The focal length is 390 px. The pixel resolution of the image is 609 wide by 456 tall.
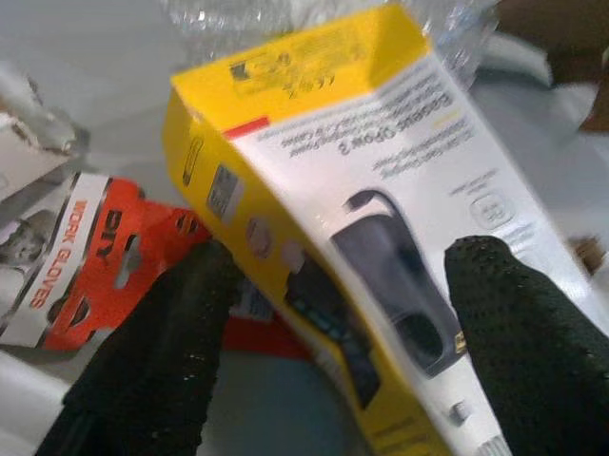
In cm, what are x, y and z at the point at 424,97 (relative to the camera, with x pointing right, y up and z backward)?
(4.7, 5.2, -15.3)

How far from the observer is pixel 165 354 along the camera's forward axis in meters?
0.064

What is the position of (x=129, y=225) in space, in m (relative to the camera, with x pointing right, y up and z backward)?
(-0.069, 0.001, -0.149)

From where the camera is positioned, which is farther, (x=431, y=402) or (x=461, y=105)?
(x=461, y=105)

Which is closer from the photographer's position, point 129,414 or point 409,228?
point 129,414

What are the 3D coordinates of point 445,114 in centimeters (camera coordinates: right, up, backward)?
(5.4, 4.5, -15.0)

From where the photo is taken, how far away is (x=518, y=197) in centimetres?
14.2

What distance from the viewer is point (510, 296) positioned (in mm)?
74

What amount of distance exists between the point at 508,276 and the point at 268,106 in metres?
0.106

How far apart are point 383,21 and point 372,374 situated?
0.455 feet

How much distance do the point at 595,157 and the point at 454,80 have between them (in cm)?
23.0

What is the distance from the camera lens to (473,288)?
8.6 centimetres

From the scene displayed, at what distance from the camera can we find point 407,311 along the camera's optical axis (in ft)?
0.414

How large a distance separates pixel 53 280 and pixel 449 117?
15.6 centimetres

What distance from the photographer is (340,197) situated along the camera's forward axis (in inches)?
5.47

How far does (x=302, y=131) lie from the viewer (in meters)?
0.147

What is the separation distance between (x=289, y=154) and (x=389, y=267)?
55 mm

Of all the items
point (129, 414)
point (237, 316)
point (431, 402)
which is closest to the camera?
point (129, 414)

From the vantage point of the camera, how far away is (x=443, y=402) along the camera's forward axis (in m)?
0.113

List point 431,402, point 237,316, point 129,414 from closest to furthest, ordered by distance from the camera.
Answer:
point 129,414, point 431,402, point 237,316

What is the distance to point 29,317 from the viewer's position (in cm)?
12.3

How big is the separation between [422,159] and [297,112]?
0.168ft

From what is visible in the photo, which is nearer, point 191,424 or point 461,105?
point 191,424
